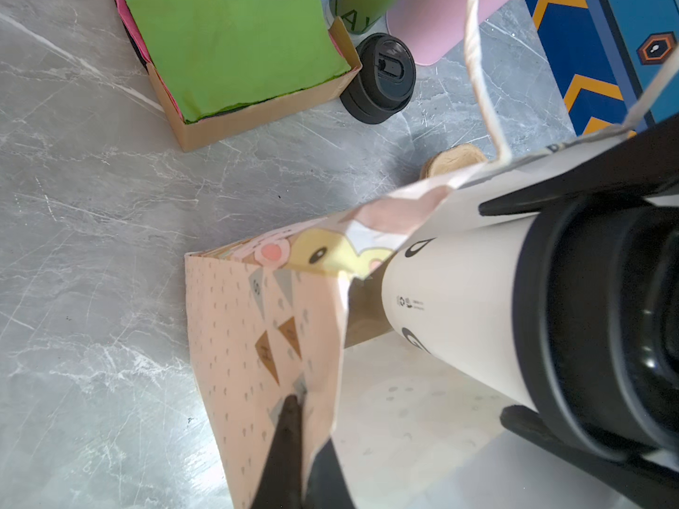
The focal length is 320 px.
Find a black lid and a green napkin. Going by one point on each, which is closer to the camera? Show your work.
Black lid: pixel (377, 93), depth ≈ 37.0 cm
Green napkin: pixel (227, 15), depth ≈ 31.4 cm
Depths: 31.4 < 37.0
Closer: green napkin
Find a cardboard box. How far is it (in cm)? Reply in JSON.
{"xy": [208, 130], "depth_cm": 30.4}
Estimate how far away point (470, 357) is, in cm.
14.7
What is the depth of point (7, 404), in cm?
25.1
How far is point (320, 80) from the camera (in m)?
0.341
